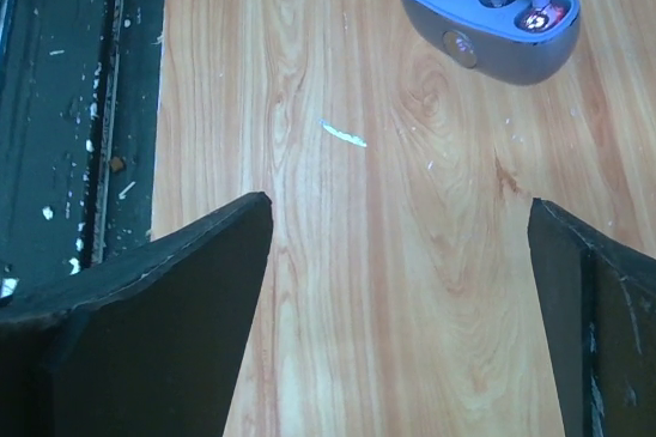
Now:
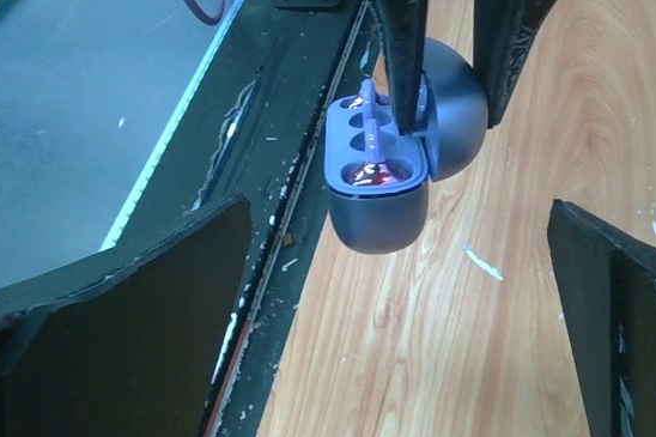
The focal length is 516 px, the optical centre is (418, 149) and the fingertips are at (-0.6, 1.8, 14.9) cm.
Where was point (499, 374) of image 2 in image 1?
[383, 233]
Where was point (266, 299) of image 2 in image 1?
[110, 234]
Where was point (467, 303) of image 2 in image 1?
[336, 177]
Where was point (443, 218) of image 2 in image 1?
[291, 99]
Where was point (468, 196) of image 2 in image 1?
[312, 71]
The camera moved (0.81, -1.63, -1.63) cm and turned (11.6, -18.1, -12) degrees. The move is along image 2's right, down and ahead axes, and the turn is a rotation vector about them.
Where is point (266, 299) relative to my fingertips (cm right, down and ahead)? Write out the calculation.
Match in image 1: (110, 234)
Lens distortion: small, but there's too little parallax to triangulate reliably
Depth by eye ~ 33.8 cm
Right of the camera = (x - centre x) * depth / focal length = (266 - 418) * 33.8 / 516 = -10.0 cm
Down from the camera = (y - centre y) * depth / focal length = (299 - 149) * 33.8 / 516 = 9.8 cm
From the fingertips = (right, down, depth) - fingertips = (-10.0, 9.8, 33.8) - (-0.6, 1.8, 14.9) = (-9.4, 8.0, 18.9) cm
Between the fingers? no
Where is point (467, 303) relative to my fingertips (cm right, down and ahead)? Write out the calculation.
Match in image 1: (336, 177)
Lens distortion: small
Corrected for the turn = (336, 177) rotated by (-11.6, 18.1, 12) degrees = (484, 283)
Parallax in y = 283 - 303 = -20 px
Pixels from centre = 283 - 149 = 134 px
Depth = (focal length * move down - pixels from centre * move ahead) / parallax = (516 * (-1.63) - 134 * (-1.63)) / (-20) = (-841.08 - (-218.42)) / (-20) = -622.66 / (-20) = 31.1 cm
Right of the camera = (x - centre x) * depth / focal length = (467 - 418) * 31.1 / 516 = 3.0 cm
Down from the camera = (y - centre y) * depth / focal length = (303 - 149) * 31.1 / 516 = 9.3 cm
From the fingertips = (right, down, depth) - fingertips = (3.0, 9.3, 31.1) - (-0.6, 1.8, 14.9) = (3.6, 7.5, 16.2) cm
Between the fingers? no
